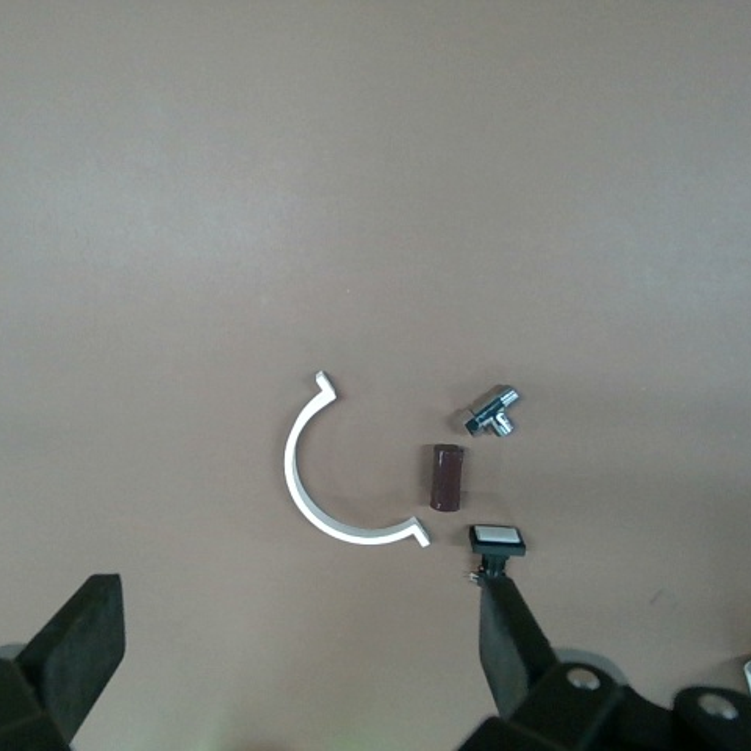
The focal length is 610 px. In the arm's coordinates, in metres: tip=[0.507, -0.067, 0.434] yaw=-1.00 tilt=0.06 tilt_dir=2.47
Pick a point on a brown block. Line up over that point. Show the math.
Brown block: pixel (443, 477)
Spot straight below the gripper: (355, 397)
Error right in the image: about 0.084 m
Error up in the image: about -0.078 m
Image right, in the arm's axes = (cos(yaw), sin(yaw)) = (cos(-1.00), sin(-1.00)) = (0.540, -0.841)
Image up, in the arm's axes = (-sin(yaw), cos(yaw)) = (0.841, 0.540)
Move = error right * image right + error up * image up = 0.084 * (0.540, -0.841) + (-0.078) * (0.841, 0.540) = (-0.020, -0.113) m
Target = tip + move = (0.507, -0.067) + (-0.020, -0.113) = (0.487, -0.180) m
Distance to move = sqrt((-0.020)^2 + (-0.113)^2) = 0.115 m
Lined up before moving (within 0.02 m)? 0.115 >= 0.02, so no
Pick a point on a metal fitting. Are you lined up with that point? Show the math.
Metal fitting: pixel (495, 410)
Spot straight below the gripper: (355, 397)
Error right in the image: about 0.134 m
Error up in the image: about -0.014 m
Image right, in the arm's axes = (cos(yaw), sin(yaw)) = (cos(-1.00), sin(-1.00)) = (0.540, -0.841)
Image up, in the arm's axes = (-sin(yaw), cos(yaw)) = (0.841, 0.540)
Move = error right * image right + error up * image up = 0.134 * (0.540, -0.841) + (-0.014) * (0.841, 0.540) = (0.061, -0.120) m
Target = tip + move = (0.507, -0.067) + (0.061, -0.120) = (0.568, -0.187) m
Distance to move = sqrt(0.061^2 + (-0.120)^2) = 0.135 m
Lined up (within 0.02 m)? 0.135 >= 0.02, so no
